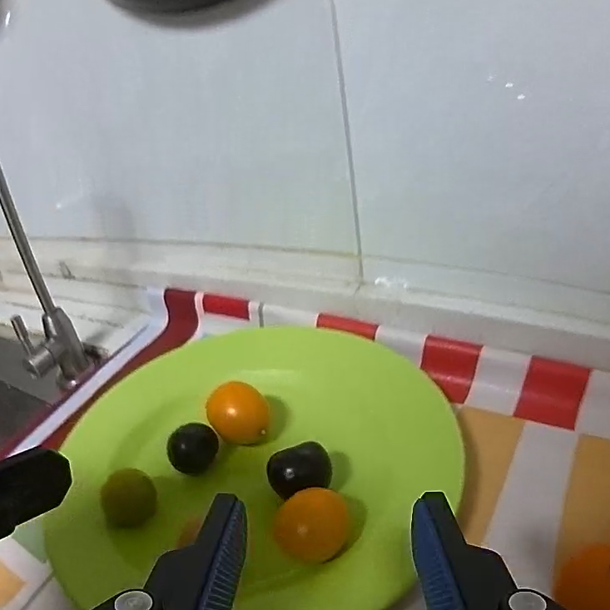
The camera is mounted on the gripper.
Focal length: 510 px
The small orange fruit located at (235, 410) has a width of 34 millimetres.
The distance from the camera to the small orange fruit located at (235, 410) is 265 millimetres.
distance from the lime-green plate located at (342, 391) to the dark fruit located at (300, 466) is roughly 72 millimetres
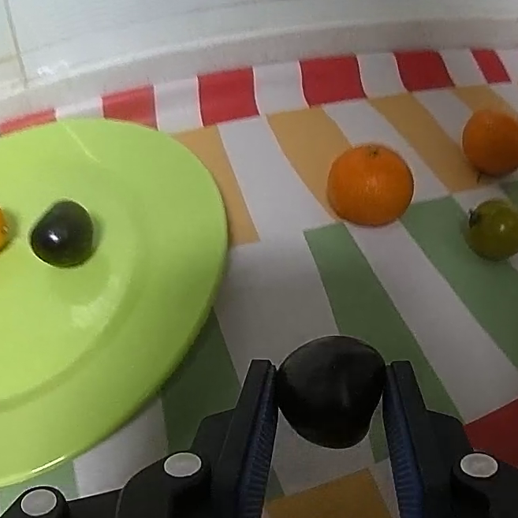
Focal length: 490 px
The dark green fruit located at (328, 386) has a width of 25 millimetres.
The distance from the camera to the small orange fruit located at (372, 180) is 217 millimetres.
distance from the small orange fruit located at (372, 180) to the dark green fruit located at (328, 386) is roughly 126 millimetres
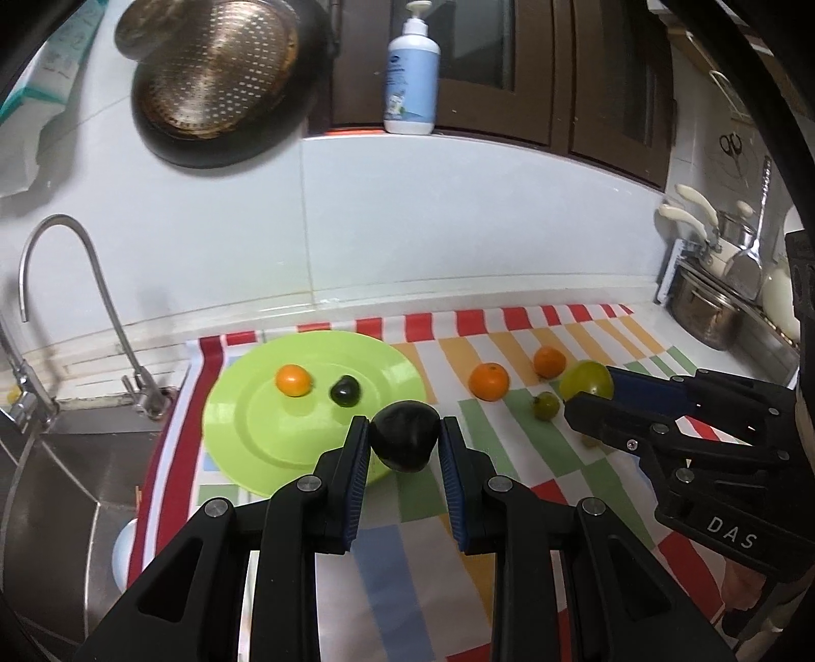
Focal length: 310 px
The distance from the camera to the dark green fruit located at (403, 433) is 109 millimetres.
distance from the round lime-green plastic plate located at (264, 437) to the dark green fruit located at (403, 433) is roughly 203 millimetres
